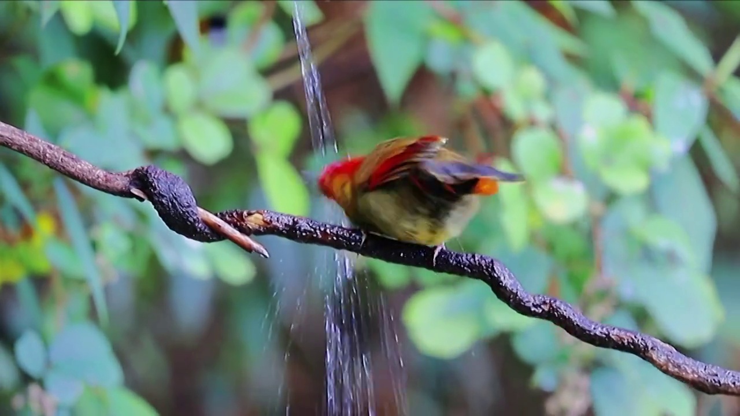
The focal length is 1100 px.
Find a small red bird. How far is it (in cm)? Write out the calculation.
Position in the image: (411, 189)
Edge pixels: (319, 187), (522, 179)
Size in pixels = sqrt((522 - 319)^2 + (187 - 179)^2) = 203 px
Physical size: about 8.8 cm
Distance = focal length * physical size / size in pixels = 1100 * 8.8 / 203 = 47.7 cm
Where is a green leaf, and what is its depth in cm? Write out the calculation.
Position in the image: (81, 245)
Edge pixels: (57, 178), (107, 321)
Size in pixels = sqrt((107 - 57)^2 + (321 - 178)^2) = 151 px
Physical size: about 9.9 cm
Distance = focal length * physical size / size in pixels = 1100 * 9.9 / 151 = 72.1 cm
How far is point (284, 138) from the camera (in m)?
0.800
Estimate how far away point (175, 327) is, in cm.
83.6
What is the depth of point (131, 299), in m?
0.814
